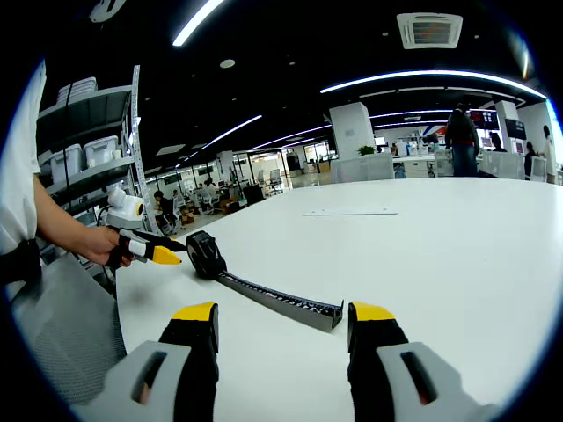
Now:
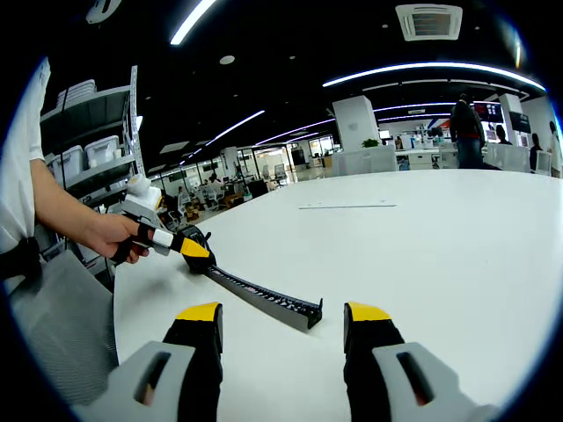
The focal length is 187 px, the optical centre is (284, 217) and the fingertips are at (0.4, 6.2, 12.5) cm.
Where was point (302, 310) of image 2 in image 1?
[325, 312]
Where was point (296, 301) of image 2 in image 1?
[318, 304]
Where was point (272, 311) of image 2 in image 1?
[292, 314]
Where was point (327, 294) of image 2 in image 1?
[343, 294]
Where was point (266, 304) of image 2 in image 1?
[287, 308]
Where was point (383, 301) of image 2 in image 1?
[388, 302]
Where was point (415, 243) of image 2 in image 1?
[418, 248]
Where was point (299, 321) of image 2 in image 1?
[322, 322]
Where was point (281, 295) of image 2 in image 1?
[301, 299]
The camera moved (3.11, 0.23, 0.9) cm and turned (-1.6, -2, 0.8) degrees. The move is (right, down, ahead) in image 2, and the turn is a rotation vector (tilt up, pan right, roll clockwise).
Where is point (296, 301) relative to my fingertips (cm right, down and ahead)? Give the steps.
Match in image 1: (318, 304)
Lens distortion: too large to triangulate
Depth ≈ 17.9 cm
Right of the camera ≈ 1.3 cm
Down from the camera ≈ 8.8 cm
From the fingertips = (right, down, depth) - fingertips = (1.3, 8.8, 17.9) - (0.4, 6.2, 12.5) = (0.9, 2.6, 5.4) cm
Would closing now pinch that exact spot? no
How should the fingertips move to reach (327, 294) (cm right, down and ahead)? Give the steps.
Match in image 1: (343, 294)
Lens distortion: too large to triangulate
Depth ≈ 19.7 cm
Right of the camera ≈ 4.9 cm
Down from the camera ≈ 8.8 cm
From the fingertips = (right, down, depth) - fingertips = (4.9, 8.8, 19.7) - (0.4, 6.2, 12.5) = (4.5, 2.6, 7.2) cm
Would closing now pinch that exact spot? no
